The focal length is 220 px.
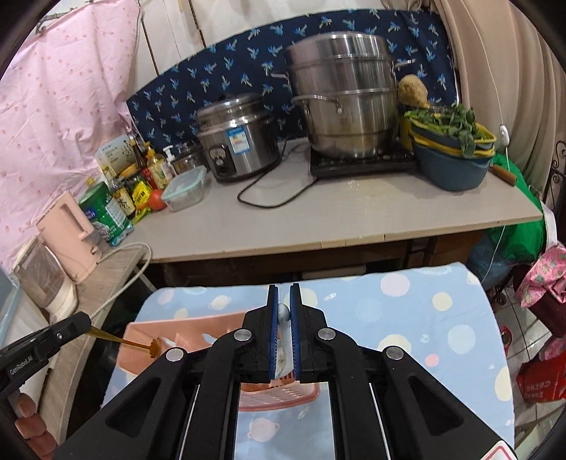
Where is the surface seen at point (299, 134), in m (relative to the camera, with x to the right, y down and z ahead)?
(0.062, -0.438, 0.854)

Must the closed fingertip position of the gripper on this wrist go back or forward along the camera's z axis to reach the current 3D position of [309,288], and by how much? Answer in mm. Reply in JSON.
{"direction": "forward", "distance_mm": 217}

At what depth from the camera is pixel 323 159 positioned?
541 millimetres

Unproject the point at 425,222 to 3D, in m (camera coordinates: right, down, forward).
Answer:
(0.263, -0.029, 0.348)

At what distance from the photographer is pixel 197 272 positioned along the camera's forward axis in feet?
2.23

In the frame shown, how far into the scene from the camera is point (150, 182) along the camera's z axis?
0.76 m

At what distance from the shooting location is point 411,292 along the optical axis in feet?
0.94

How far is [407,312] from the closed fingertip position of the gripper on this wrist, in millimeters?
231

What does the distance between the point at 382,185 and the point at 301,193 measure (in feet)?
0.65

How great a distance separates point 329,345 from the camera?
2.60 inches

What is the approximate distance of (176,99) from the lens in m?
0.73

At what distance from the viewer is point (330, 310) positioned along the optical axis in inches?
12.04

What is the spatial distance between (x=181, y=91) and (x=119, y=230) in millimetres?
625

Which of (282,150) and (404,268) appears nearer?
(404,268)

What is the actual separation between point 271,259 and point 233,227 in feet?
0.41

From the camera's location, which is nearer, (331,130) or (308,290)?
(308,290)

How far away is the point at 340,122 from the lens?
431 millimetres

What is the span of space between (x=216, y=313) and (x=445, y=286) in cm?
38.7

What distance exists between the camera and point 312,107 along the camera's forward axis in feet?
1.44

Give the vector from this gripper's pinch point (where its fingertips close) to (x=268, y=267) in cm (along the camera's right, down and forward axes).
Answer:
(-4.3, 4.1, 43.8)

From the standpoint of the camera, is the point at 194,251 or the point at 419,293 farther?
the point at 194,251

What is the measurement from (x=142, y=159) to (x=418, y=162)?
101.9 centimetres

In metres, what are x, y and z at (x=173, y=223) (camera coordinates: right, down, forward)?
(-0.325, -0.042, 0.582)

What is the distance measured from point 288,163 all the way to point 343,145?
0.819 ft

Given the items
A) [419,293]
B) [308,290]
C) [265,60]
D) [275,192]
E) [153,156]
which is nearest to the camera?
[419,293]

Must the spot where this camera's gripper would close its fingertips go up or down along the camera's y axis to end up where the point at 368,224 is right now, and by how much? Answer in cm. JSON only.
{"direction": "up", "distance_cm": 6.0}

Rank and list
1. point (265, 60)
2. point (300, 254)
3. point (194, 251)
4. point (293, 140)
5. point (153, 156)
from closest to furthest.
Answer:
point (194, 251), point (300, 254), point (265, 60), point (153, 156), point (293, 140)
